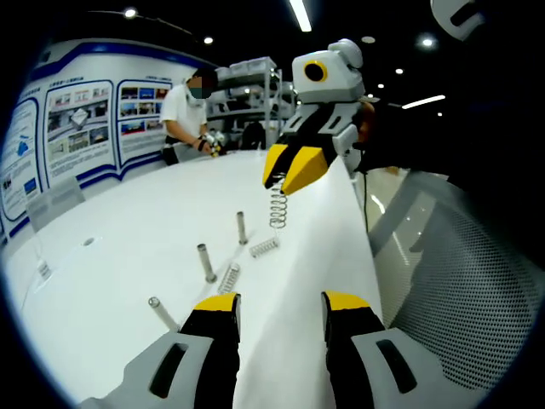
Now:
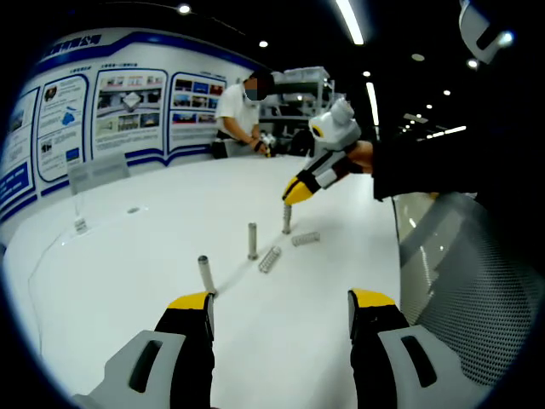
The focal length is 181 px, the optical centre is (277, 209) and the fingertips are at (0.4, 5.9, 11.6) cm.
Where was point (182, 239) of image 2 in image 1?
[138, 269]
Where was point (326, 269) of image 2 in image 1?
[291, 275]
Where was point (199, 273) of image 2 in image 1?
[155, 314]
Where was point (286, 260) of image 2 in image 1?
[247, 274]
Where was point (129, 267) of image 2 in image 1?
[96, 311]
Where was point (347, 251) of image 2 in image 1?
[312, 252]
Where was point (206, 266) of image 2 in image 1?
[159, 307]
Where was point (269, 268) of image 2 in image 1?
[232, 288]
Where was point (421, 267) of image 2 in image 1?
[398, 253]
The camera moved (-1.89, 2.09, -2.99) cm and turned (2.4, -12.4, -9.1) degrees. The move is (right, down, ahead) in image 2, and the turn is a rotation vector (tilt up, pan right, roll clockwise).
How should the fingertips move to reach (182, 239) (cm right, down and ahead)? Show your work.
In image 1: (138, 269)
Lens distortion: too large to triangulate
Depth by eye ≈ 29.4 cm
Right of the camera ≈ -17.2 cm
Down from the camera ≈ 5.5 cm
Offset = (right, down, depth) - fingertips = (-17.2, 5.5, 29.4) - (0.4, 5.9, 11.6) = (-17.6, -0.4, 17.8) cm
Between the fingers? no
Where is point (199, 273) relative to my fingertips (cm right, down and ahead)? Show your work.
In image 1: (155, 314)
Lens distortion: too large to triangulate
Depth by eye ≈ 22.6 cm
Right of the camera ≈ -10.9 cm
Down from the camera ≈ 8.9 cm
Offset = (right, down, depth) - fingertips = (-10.9, 8.9, 22.6) - (0.4, 5.9, 11.6) = (-11.3, 3.0, 11.0) cm
Between the fingers? no
